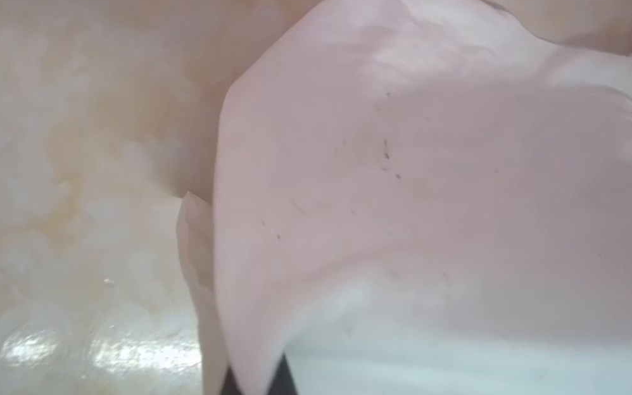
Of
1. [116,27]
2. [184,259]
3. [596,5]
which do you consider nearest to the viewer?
[116,27]

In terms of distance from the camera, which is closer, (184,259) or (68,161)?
(68,161)

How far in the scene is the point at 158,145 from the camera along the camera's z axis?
24.9cm

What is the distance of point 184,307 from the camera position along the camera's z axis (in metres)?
0.270

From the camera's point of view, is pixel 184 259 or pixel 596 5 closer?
pixel 184 259

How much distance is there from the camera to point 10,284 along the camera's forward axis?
0.229 metres

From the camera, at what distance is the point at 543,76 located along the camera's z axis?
348 millimetres

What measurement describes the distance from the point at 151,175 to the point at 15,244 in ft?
0.271

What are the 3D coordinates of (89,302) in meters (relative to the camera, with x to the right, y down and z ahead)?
(-0.136, 0.058, 0.248)

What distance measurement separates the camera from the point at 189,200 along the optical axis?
260 mm

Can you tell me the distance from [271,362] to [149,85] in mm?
200

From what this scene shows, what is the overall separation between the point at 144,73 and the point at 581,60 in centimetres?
33.7

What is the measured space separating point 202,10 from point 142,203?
0.118 metres

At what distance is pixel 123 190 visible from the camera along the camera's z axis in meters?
0.245

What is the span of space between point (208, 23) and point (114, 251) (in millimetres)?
142

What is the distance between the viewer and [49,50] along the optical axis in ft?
0.711

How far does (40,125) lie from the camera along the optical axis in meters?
0.221

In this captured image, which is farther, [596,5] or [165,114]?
[596,5]

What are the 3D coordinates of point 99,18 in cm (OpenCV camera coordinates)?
(-12.8, -9.7, 22.4)

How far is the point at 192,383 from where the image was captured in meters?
0.280

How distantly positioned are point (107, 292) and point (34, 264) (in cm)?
4.4

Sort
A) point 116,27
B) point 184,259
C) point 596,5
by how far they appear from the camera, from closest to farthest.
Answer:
point 116,27, point 184,259, point 596,5

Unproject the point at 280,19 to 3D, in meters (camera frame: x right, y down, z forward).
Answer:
(-0.024, -0.109, 0.266)
